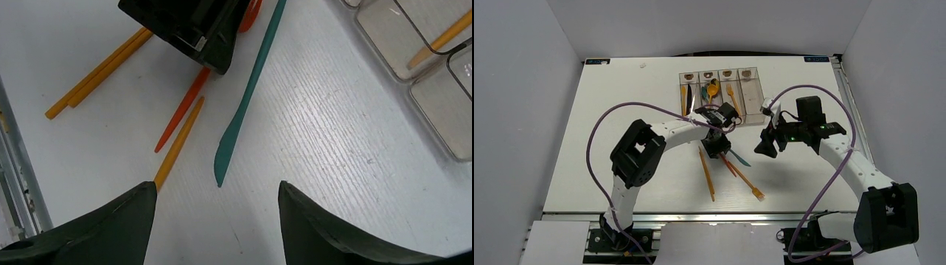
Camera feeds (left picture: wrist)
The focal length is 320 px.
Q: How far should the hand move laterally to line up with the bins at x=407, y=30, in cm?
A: 15.5 cm right
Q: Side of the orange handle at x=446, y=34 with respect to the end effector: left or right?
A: right
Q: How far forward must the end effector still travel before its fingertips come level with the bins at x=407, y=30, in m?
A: 0.169 m
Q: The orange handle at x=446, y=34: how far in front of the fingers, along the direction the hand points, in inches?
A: 6.3 in
